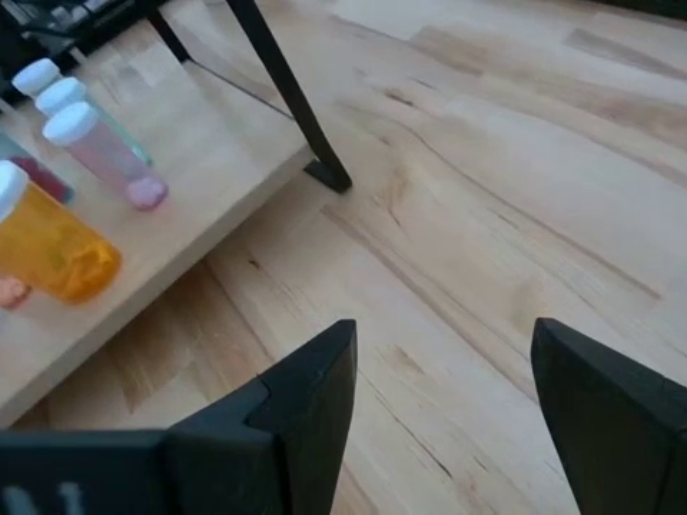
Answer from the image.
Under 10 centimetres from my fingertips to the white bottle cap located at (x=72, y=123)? no
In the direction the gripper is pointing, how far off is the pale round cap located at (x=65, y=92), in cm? ~17.8 centimetres
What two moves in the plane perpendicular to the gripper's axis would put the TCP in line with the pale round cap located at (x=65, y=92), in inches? 7.8 inches to the left, 2.1 inches up
